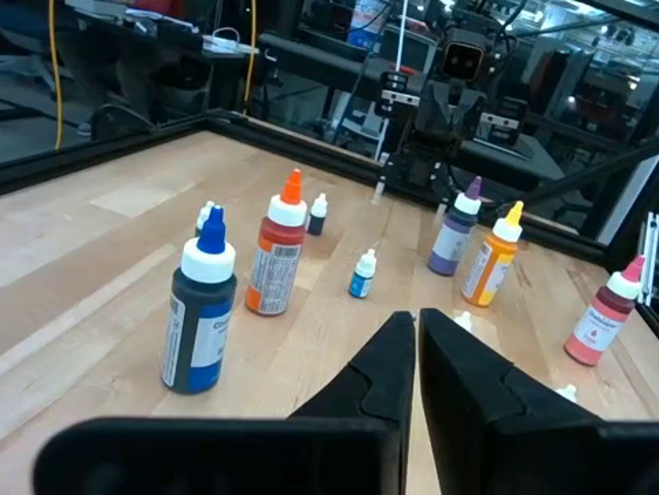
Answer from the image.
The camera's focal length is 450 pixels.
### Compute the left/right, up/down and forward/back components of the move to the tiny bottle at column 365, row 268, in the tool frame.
2.2 cm left, then 10.1 cm down, then 29.0 cm forward

